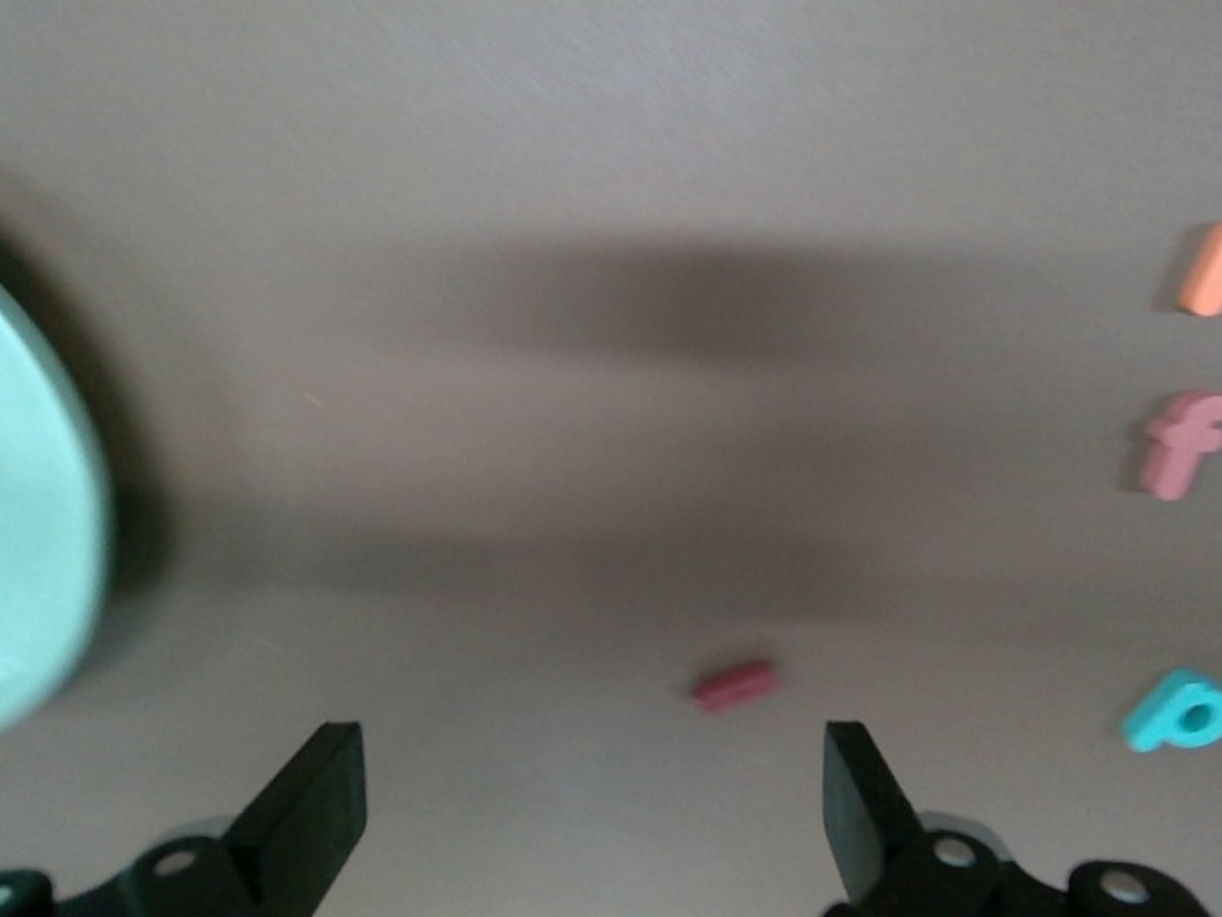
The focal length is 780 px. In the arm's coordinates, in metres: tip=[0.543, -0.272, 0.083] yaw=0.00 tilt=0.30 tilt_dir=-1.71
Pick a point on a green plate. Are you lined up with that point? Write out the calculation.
Green plate: at (51, 475)
Going straight down, the gripper lands at: (623, 531)
Gap right in the picture ≈ -0.171 m
Gap up in the picture ≈ 0.027 m
Picture right, in the arm's axes = (cos(yaw), sin(yaw)) = (cos(0.00), sin(0.00)) = (1.000, 0.000)
Picture up, in the arm's axes = (-sin(yaw), cos(yaw)) = (0.000, 1.000)
Move = gap right · picture right + gap up · picture up = -0.171 · (1.000, 0.000) + 0.027 · (0.000, 1.000) = (-0.171, 0.027) m
Goal = tip + move = (0.543, -0.272) + (-0.171, 0.027) = (0.372, -0.245) m
Length of the move = √((-0.171)² + 0.027²) = 0.173 m
Lined up (within 0.02 m)? 0.173 ≥ 0.02, so no
